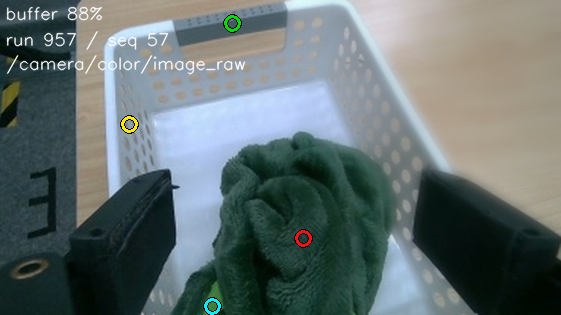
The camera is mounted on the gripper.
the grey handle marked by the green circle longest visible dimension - 7.8 cm
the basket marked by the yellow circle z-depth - 20.7 cm
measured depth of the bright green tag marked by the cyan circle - 15.8 cm
